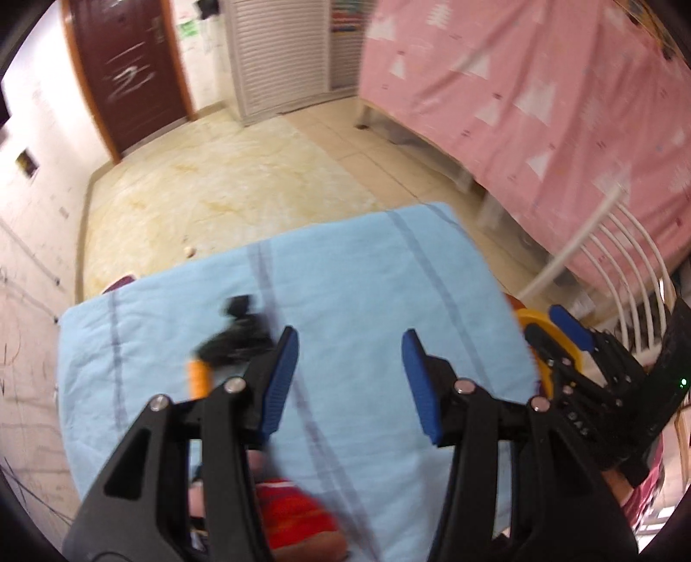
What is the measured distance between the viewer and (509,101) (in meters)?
0.865

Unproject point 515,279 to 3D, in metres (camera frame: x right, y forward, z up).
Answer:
(0.850, 1.177, -0.034)

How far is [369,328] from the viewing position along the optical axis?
0.801ft

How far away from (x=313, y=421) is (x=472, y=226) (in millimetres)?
1379

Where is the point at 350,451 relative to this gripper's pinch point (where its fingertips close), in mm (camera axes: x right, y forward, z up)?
(0, 56, -113)

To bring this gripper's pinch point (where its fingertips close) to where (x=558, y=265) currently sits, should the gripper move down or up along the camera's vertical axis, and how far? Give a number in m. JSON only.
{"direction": "up", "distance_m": 0.055}

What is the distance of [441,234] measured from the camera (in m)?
0.304

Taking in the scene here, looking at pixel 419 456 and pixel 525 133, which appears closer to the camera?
pixel 419 456

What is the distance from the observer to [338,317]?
248mm

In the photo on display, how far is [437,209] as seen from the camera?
0.324 metres

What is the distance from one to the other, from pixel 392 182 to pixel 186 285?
1384mm

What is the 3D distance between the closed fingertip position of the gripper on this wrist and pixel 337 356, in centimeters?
10.7

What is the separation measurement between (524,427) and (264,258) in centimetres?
26.7

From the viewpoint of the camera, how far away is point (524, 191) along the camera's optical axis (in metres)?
0.990

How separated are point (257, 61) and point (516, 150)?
5.663 ft

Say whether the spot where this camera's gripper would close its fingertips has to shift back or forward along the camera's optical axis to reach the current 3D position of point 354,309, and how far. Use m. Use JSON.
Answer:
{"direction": "forward", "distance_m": 0.123}

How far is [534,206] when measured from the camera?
983 mm

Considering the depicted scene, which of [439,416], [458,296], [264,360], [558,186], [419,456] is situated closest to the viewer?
[439,416]

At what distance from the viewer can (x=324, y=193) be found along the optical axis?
1386 millimetres

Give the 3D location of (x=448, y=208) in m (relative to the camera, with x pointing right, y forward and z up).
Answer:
(0.131, 0.328, 0.086)

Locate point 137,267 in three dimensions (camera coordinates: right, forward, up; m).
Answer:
(-1.138, 1.095, 0.031)

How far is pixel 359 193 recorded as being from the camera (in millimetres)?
1397

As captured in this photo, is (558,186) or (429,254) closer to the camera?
(429,254)

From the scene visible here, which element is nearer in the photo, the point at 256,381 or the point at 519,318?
the point at 256,381

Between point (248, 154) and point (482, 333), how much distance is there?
174.4 cm

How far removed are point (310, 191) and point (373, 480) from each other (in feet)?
4.539

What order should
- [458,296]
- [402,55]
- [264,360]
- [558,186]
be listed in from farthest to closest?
[402,55] > [558,186] > [458,296] > [264,360]
